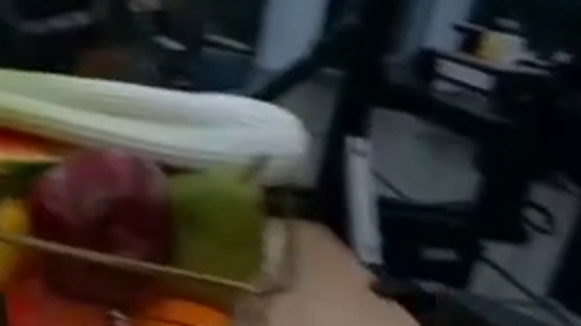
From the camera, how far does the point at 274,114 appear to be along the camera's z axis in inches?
16.24

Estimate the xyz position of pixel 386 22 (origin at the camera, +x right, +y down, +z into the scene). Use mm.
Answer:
(99, -152, 780)

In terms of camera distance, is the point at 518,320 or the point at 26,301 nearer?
the point at 518,320

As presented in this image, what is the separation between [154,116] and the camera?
38.6 centimetres

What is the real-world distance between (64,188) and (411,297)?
0.439 metres

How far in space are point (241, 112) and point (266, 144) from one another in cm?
2.6

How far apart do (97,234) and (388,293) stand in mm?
415

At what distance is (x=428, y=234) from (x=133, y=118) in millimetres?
575

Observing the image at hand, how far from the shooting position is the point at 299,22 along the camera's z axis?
18.525 ft

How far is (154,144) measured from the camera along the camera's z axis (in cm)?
37.5

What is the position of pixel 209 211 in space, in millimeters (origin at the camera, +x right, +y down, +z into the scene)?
(-44, 26, 365)

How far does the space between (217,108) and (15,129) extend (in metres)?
0.118

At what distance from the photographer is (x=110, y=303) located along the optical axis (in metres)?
0.332

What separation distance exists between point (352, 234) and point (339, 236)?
0.033 meters

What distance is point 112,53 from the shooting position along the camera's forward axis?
546 millimetres

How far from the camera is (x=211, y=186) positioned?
0.369 meters

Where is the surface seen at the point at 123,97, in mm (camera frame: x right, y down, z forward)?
(-97, -38, 386)

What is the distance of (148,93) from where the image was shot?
39.2 cm

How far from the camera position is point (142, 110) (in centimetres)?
38.5
